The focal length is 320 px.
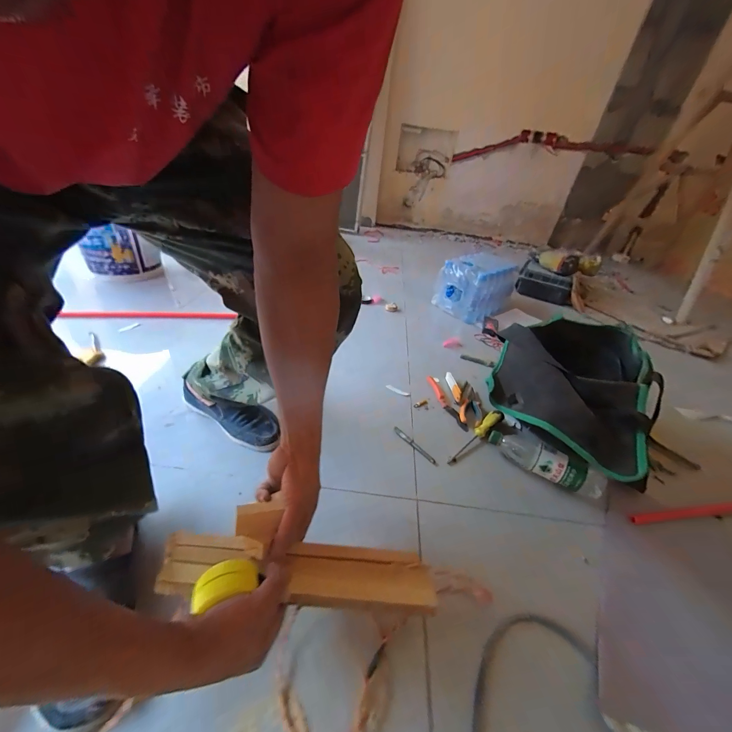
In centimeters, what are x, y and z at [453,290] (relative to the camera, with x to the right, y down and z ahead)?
(35.9, -31.2, 131.4)

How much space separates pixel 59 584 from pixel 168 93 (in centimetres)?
32.9

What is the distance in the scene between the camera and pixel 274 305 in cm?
33.0

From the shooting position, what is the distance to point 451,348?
1112 mm

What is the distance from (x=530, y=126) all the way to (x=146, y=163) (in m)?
2.59

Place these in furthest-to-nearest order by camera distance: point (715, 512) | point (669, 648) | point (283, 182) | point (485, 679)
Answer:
point (715, 512)
point (669, 648)
point (485, 679)
point (283, 182)

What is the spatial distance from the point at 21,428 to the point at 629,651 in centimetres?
75.6

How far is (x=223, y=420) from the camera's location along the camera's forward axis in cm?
67.3

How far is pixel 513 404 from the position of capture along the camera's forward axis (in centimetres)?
67.1

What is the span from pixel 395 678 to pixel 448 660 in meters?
0.07

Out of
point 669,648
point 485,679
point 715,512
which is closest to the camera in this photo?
point 485,679

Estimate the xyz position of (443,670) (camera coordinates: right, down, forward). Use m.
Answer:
(0.101, 0.396, 0.415)

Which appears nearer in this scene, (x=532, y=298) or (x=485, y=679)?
(x=485, y=679)

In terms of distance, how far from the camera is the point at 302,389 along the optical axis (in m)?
0.35

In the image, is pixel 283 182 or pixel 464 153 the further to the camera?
pixel 464 153

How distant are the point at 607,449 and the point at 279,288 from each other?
0.55m

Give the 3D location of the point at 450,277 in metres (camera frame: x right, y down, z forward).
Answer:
(0.344, -0.361, 1.300)

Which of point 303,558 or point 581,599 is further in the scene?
point 581,599

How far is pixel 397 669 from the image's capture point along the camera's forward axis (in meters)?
0.41

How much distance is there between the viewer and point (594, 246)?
224.1cm

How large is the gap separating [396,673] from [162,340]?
1074mm

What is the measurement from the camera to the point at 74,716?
33.4 cm

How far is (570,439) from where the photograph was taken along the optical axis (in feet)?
1.75
